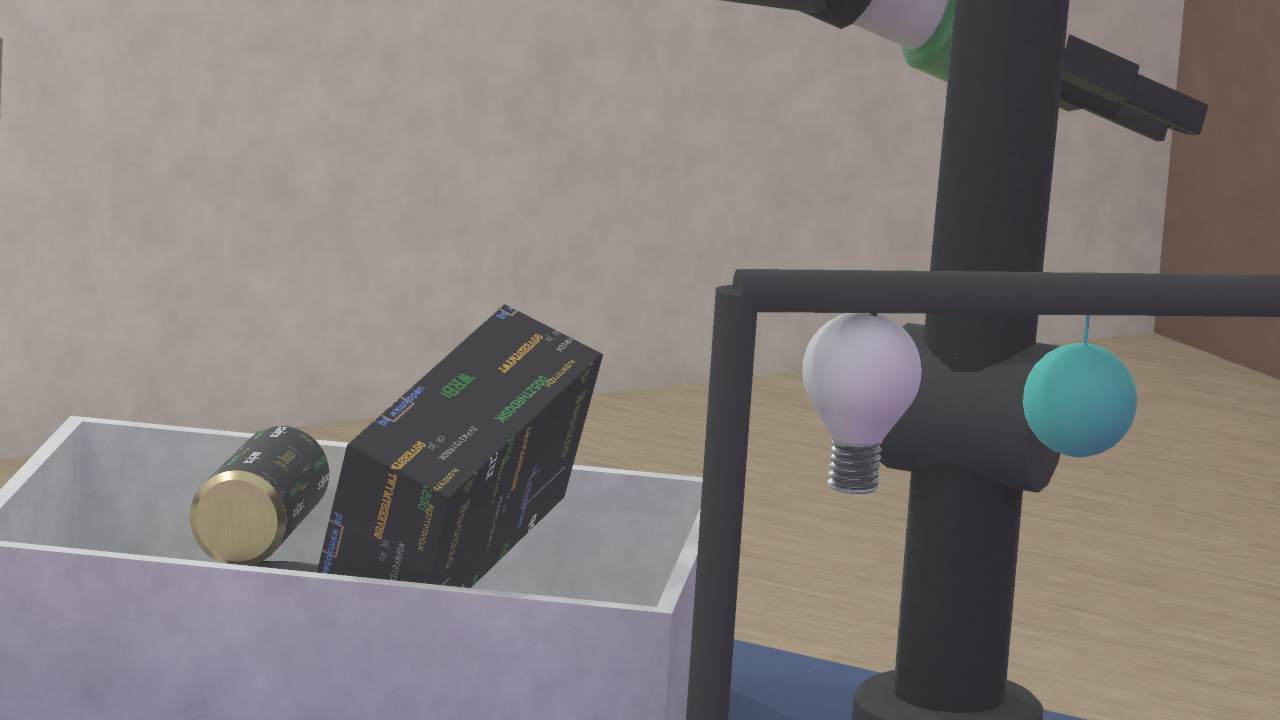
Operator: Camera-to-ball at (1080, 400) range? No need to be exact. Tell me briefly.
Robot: The scene depth at the ball at (1080, 400) is 2.5 meters.
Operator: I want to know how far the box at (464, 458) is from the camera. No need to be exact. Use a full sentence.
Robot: From where the picture was taken, the box at (464, 458) is about 2.6 meters away.
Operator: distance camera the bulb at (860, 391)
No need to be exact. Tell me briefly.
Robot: The scene depth at the bulb at (860, 391) is 2.5 meters.
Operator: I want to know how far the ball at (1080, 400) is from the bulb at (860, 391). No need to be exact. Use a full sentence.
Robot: The actual distance between the ball at (1080, 400) and the bulb at (860, 391) is close to 0.1 meters.
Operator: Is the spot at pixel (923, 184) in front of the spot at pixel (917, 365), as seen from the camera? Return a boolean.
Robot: false
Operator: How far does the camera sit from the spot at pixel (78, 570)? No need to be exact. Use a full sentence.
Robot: The photo places the spot at pixel (78, 570) at a depth of 2.6 meters.
